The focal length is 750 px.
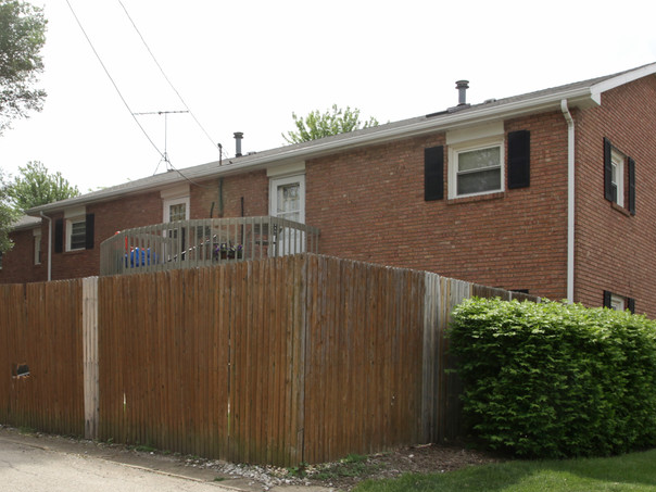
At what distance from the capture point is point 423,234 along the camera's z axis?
14.0 meters

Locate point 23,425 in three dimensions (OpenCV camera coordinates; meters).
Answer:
(-4.38, 2.58, 10.52)

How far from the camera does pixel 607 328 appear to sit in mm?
8959

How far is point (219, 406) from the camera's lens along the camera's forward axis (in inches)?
309

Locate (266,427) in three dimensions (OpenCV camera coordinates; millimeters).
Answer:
(-618, 1819, 7446)

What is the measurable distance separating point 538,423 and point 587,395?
728 millimetres

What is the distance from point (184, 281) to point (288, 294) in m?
1.61

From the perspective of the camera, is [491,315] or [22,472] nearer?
[22,472]

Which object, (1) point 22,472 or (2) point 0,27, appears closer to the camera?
(1) point 22,472

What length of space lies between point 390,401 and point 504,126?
22.0 ft

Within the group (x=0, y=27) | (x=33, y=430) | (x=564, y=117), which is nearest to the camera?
(x=33, y=430)

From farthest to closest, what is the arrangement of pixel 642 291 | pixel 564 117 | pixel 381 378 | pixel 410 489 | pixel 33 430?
pixel 642 291 → pixel 564 117 → pixel 33 430 → pixel 381 378 → pixel 410 489

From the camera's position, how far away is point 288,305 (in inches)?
290

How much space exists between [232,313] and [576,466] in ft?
13.2

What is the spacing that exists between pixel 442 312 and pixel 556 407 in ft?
5.72

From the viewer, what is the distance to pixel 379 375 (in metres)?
8.15

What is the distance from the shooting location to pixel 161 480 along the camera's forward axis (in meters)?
7.25

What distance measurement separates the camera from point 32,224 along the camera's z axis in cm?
2468

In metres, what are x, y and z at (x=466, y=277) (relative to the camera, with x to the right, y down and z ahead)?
(2.44, 0.56, 13.31)

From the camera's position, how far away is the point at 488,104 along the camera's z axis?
14.0 metres

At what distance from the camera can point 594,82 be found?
13.2 meters

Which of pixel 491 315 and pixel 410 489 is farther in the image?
pixel 491 315

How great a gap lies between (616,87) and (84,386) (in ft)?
35.9
